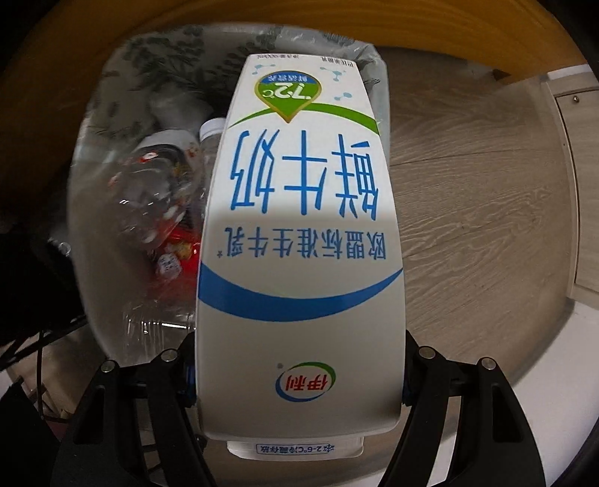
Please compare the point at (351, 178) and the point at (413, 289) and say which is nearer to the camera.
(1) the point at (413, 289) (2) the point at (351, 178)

2

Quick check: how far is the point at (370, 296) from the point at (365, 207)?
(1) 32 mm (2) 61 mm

1

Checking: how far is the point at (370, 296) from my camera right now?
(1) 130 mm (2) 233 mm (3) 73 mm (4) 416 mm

3

